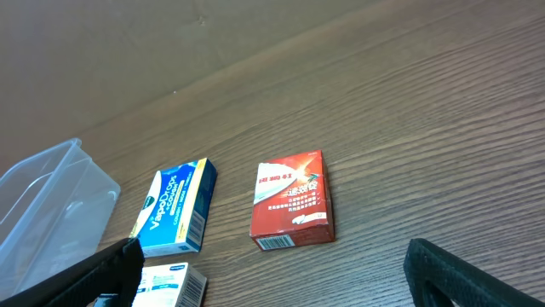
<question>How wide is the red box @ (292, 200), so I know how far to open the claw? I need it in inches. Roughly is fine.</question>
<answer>3 in</answer>
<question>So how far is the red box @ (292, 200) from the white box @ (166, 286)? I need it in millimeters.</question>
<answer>130 mm</answer>
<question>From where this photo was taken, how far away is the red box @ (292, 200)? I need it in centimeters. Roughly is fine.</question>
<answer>26 cm</answer>
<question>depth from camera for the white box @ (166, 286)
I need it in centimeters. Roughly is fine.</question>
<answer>23 cm</answer>
